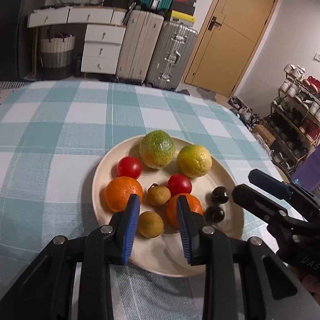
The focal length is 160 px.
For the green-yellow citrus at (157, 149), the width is 1.9in.
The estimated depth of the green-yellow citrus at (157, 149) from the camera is 7.7in.
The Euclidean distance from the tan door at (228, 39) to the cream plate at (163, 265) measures 94.4in.
